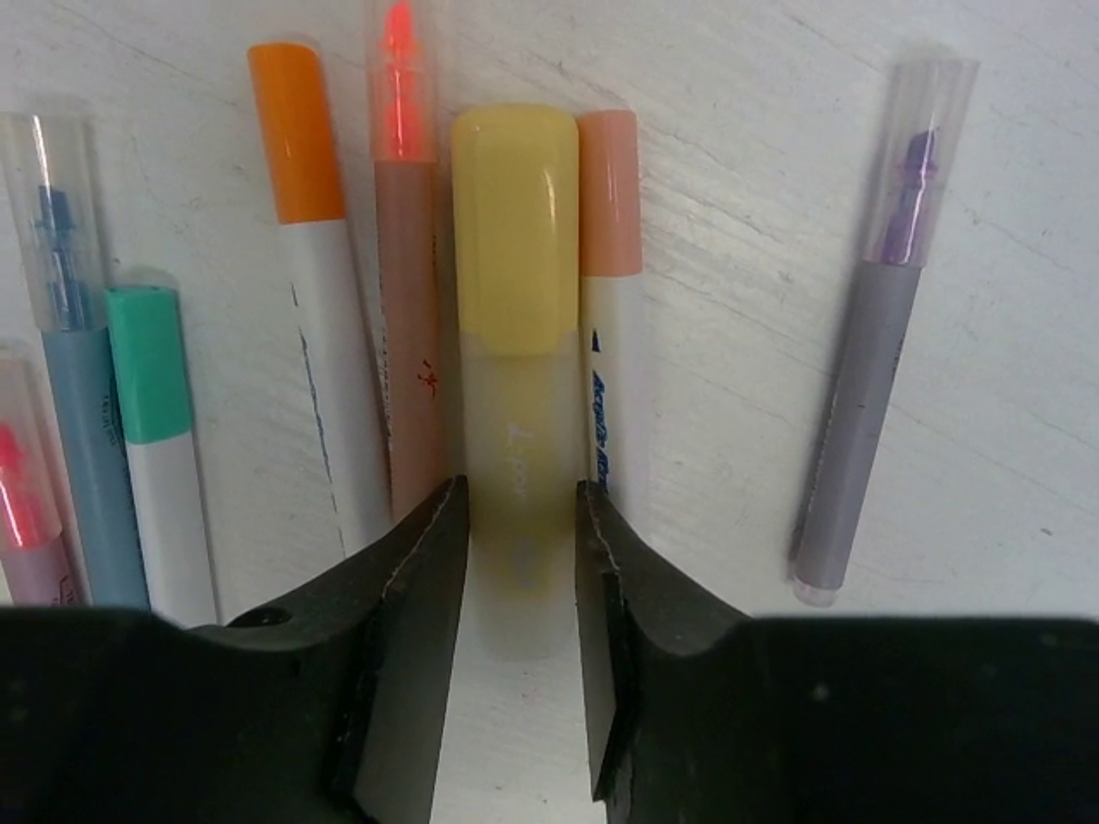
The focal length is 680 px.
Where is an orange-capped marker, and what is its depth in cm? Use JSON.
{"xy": [301, 155], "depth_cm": 12.1}
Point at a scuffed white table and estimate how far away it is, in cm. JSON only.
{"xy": [739, 103], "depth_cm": 13.1}
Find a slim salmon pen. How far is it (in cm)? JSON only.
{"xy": [409, 344], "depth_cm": 13.4}
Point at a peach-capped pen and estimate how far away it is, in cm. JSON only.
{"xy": [608, 172], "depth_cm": 12.6}
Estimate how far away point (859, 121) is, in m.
0.13
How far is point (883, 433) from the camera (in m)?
0.16
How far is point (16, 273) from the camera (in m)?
0.13
